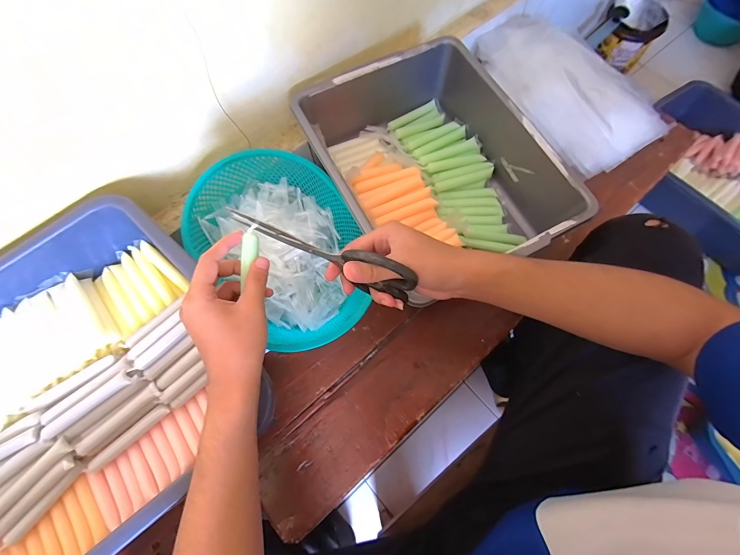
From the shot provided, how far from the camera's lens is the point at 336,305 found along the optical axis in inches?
20.40

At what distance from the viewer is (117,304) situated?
46.6 cm

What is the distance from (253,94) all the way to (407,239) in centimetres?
38.3

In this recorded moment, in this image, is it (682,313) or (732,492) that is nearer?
(732,492)

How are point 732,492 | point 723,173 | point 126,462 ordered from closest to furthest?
point 732,492
point 126,462
point 723,173

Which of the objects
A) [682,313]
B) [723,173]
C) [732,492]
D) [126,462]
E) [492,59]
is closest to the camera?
[732,492]

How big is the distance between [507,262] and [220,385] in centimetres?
26.6

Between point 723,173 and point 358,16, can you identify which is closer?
point 358,16

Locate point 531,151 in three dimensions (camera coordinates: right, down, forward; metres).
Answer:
(0.245, -0.190, 0.511)

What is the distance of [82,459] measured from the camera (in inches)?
16.40

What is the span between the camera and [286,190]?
53.6cm

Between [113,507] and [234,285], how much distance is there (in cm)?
32.9

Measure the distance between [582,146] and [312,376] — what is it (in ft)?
2.031

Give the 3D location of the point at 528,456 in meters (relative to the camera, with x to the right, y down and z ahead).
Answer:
(0.218, 0.247, 0.464)

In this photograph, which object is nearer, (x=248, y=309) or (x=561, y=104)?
(x=248, y=309)

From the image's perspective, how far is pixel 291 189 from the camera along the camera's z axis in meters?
0.544

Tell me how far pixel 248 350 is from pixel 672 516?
328mm

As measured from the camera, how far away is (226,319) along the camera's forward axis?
28.7 centimetres

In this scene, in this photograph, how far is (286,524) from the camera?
0.431 meters

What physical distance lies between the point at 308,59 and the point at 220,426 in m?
0.524

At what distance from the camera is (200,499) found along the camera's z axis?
260 mm

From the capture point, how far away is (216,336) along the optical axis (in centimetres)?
28.2

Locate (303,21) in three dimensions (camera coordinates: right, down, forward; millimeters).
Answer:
(-95, -365, 482)
